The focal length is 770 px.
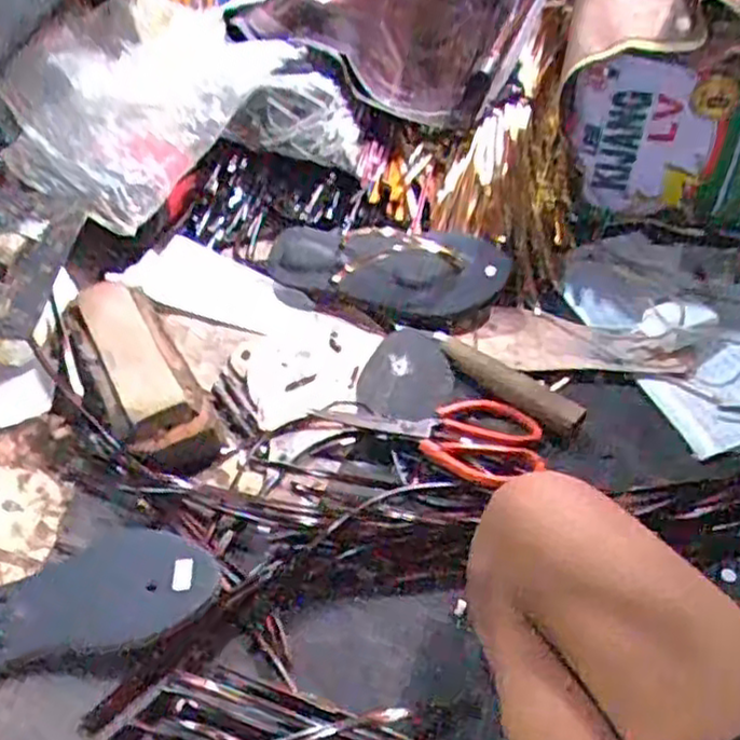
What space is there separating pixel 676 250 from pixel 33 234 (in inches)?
26.96

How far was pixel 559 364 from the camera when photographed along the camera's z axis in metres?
0.75

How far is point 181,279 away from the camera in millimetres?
856

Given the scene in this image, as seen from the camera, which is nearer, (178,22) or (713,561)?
(713,561)

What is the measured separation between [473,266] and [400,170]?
7.33 inches

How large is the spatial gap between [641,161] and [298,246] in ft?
1.31

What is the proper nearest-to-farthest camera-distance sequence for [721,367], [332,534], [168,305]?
[332,534] → [721,367] → [168,305]

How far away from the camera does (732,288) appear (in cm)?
80.3

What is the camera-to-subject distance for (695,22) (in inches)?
27.98

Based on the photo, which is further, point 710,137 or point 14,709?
point 710,137

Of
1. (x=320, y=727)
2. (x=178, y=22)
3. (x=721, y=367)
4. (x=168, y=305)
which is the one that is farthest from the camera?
(x=178, y=22)

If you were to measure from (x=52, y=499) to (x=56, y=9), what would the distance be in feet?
2.00

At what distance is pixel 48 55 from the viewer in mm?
901

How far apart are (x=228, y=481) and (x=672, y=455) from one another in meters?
0.40

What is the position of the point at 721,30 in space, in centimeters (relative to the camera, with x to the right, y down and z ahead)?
(32.4, -31.3, 71.1)

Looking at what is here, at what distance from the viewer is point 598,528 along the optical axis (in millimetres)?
522

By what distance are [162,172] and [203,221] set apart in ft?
0.26

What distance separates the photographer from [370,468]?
0.67 metres

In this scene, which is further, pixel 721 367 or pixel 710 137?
pixel 710 137

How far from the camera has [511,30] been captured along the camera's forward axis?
116.0cm

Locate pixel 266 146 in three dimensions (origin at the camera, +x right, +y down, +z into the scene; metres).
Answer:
(-0.121, -0.263, 0.907)

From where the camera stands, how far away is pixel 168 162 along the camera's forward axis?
838 mm

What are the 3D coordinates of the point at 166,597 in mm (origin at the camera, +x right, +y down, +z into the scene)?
(-152, 170, 577)
